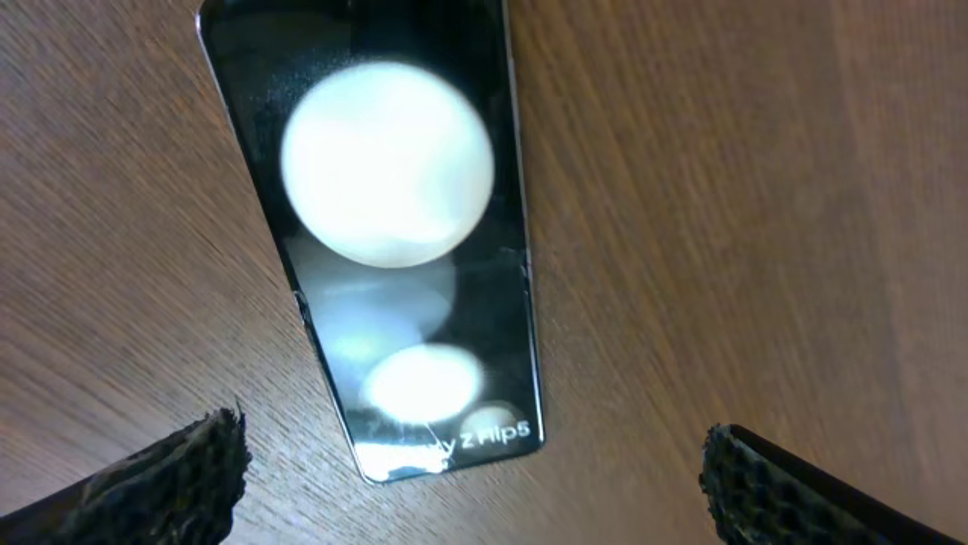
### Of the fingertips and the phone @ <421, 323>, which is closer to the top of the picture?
The phone @ <421, 323> is closer to the top edge than the fingertips.

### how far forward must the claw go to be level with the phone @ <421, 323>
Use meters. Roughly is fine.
Roughly 0.06 meters ahead of the tips.

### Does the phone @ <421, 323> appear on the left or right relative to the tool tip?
It's left for the phone @ <421, 323>.

